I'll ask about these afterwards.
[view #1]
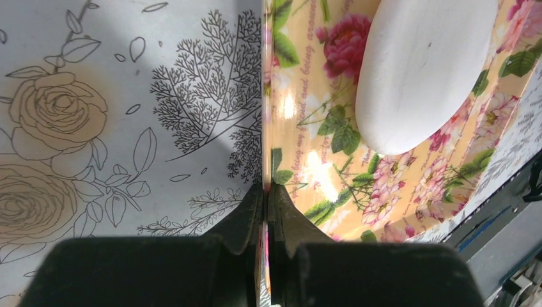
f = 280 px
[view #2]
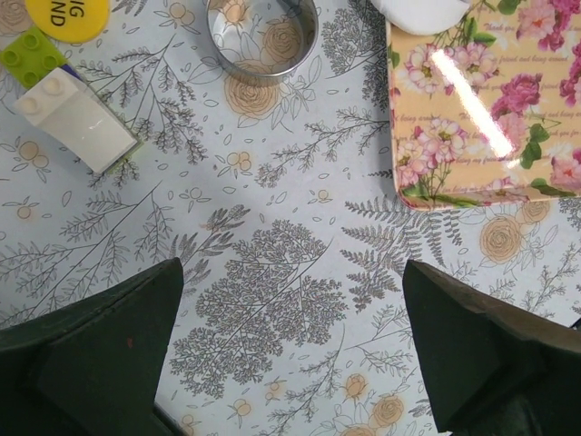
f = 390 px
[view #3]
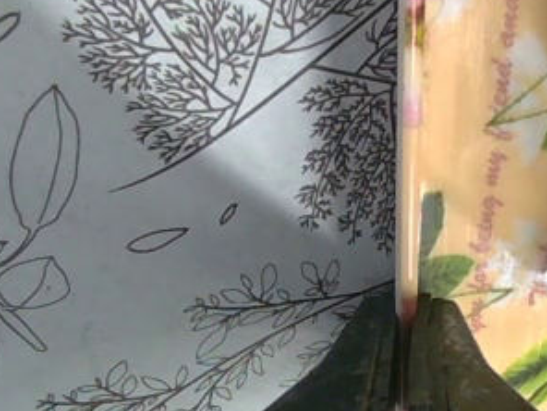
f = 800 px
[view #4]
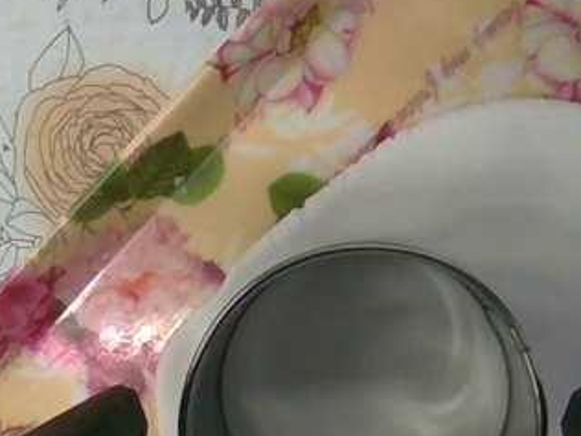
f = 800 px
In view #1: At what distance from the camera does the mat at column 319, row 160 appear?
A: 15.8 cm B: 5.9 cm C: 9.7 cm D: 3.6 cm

A: 15.8 cm

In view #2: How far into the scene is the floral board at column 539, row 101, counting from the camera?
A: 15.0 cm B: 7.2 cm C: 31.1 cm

C: 31.1 cm

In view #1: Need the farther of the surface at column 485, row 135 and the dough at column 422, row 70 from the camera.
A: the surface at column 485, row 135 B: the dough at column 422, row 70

A: the surface at column 485, row 135

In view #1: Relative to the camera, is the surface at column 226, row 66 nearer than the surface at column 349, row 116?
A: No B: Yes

B: Yes

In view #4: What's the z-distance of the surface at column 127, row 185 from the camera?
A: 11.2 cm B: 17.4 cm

B: 17.4 cm

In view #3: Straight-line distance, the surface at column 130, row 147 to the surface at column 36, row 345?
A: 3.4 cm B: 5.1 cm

A: 3.4 cm

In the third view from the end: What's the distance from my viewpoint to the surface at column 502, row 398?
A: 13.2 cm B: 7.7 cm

B: 7.7 cm

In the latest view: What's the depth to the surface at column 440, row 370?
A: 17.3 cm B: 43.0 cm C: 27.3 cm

A: 17.3 cm

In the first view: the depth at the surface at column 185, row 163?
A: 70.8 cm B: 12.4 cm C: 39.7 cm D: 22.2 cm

B: 12.4 cm

